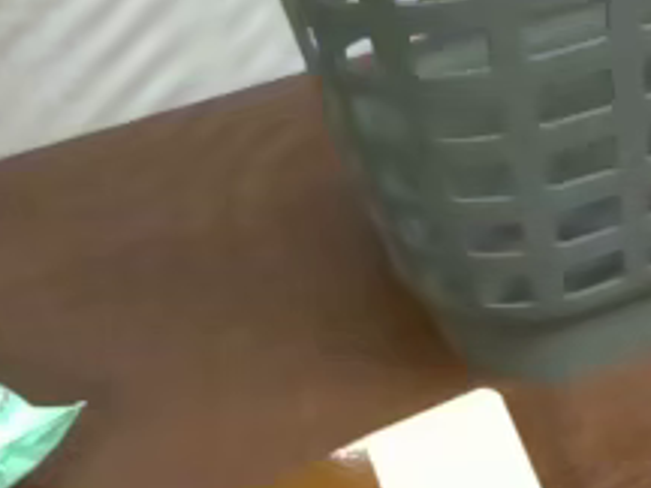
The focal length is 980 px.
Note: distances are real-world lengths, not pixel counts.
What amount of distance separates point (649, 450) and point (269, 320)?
17.4cm

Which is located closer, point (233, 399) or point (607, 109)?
point (607, 109)

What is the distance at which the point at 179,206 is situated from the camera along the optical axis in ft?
1.745

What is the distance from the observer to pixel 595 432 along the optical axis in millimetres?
332

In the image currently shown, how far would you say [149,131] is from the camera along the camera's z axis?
2.024ft

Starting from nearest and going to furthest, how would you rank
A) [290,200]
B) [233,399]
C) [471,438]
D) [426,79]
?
[426,79] < [471,438] < [233,399] < [290,200]

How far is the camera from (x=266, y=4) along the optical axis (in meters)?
0.612

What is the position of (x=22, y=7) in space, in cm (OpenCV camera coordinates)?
(-17.4, -13.9, 59.0)

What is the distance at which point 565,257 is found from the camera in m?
0.309

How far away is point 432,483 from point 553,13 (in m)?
0.144

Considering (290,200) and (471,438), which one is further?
(290,200)

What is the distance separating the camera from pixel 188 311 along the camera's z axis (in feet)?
1.483

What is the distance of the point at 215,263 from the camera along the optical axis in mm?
479

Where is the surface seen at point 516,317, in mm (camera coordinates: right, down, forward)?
(65, 25, 330)

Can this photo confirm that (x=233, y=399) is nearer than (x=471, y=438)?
No

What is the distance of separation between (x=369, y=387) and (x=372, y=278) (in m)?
0.068

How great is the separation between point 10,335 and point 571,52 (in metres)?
0.310

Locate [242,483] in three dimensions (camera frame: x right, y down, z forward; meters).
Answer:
(-0.027, 0.082, 0.358)

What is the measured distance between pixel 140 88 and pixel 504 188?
0.383 m

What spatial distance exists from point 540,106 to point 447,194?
4.2 centimetres

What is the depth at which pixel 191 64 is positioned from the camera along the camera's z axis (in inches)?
24.64

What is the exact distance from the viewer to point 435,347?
387 mm

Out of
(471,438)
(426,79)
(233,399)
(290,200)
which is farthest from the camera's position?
(290,200)
